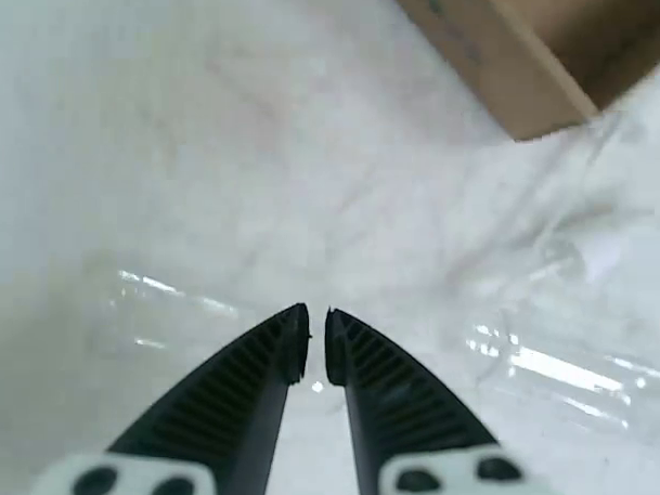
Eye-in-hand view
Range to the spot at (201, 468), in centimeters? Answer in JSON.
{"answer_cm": 7.8}
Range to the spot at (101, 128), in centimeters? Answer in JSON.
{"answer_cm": 19.7}
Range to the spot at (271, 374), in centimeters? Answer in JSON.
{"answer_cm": 10.7}
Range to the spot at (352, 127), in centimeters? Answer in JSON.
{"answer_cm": 20.4}
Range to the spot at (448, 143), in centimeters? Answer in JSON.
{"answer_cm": 20.6}
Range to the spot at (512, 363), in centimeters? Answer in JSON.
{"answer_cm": 21.5}
